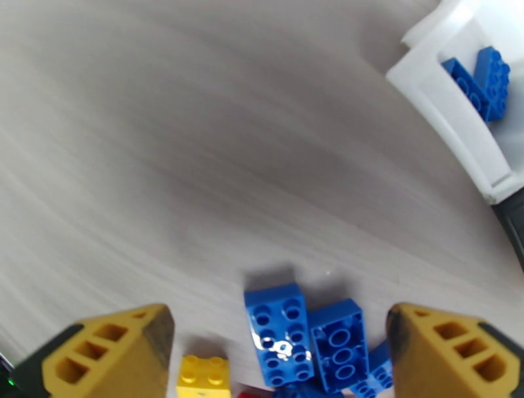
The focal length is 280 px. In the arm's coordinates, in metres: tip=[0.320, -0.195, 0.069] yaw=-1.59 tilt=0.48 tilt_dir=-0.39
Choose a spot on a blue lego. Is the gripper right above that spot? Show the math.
Blue lego: at (277, 314)
Where the gripper would land: (258, 273)
Offset right in the image ≈ 0.007 m
Offset up in the image ≈ -0.018 m
Image right, in the arm's axes = (cos(yaw), sin(yaw)) = (cos(-1.59), sin(-1.59)) = (-0.019, -1.000)
Image up, in the arm's axes = (-sin(yaw), cos(yaw)) = (1.000, -0.019)
Move = offset right · image right + offset up · image up = 0.007 · (-0.019, -1.000) + (-0.018) · (1.000, -0.019) = (-0.018, -0.007) m
Goal = tip + move = (0.320, -0.195) + (-0.018, -0.007) = (0.302, -0.202) m
Length of the move = √((-0.018)² + (-0.007)²) = 0.019 m
Lined up (within 0.02 m)? 0.019 < 0.02, so yes
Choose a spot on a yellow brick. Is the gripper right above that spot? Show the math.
Yellow brick: at (202, 378)
Where the gripper would land: (258, 273)
Offset right in the image ≈ -0.037 m
Offset up in the image ≈ -0.062 m
Image right, in the arm's axes = (cos(yaw), sin(yaw)) = (cos(-1.59), sin(-1.59)) = (-0.019, -1.000)
Image up, in the arm's axes = (-sin(yaw), cos(yaw)) = (1.000, -0.019)
Move = offset right · image right + offset up · image up = -0.037 · (-0.019, -1.000) + (-0.062) · (1.000, -0.019) = (-0.061, 0.038) m
Goal = tip + move = (0.320, -0.195) + (-0.061, 0.038) = (0.259, -0.157) m
Length of the move = √((-0.061)² + 0.038²) = 0.072 m
Lined up (within 0.02 m)? 0.072 ≥ 0.02, so no
